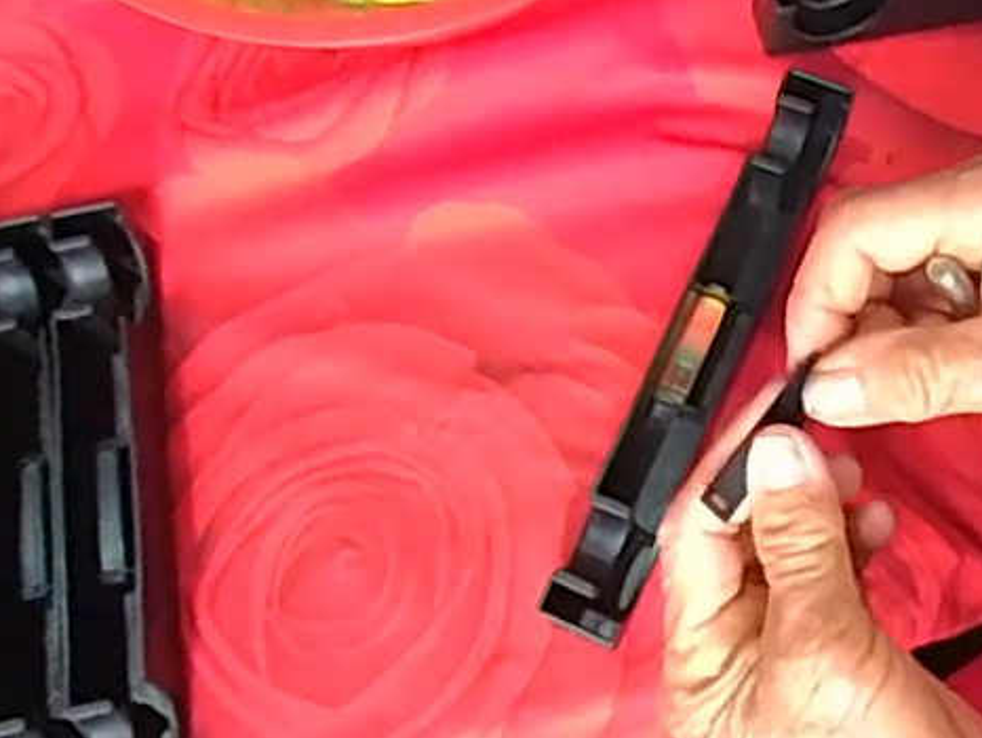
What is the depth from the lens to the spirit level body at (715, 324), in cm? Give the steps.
Edge pixels: (829, 80), (575, 633)
Actual size across the view ≈ 19.5 cm
Size in pixels = √((829 − 575)² + (633 − 80)²) = 609 px
Focal length ≈ 1210 px
Distance from the camera = focal length × actual size / size in pixels = 1210 × 19.5 / 609 = 38.7 cm
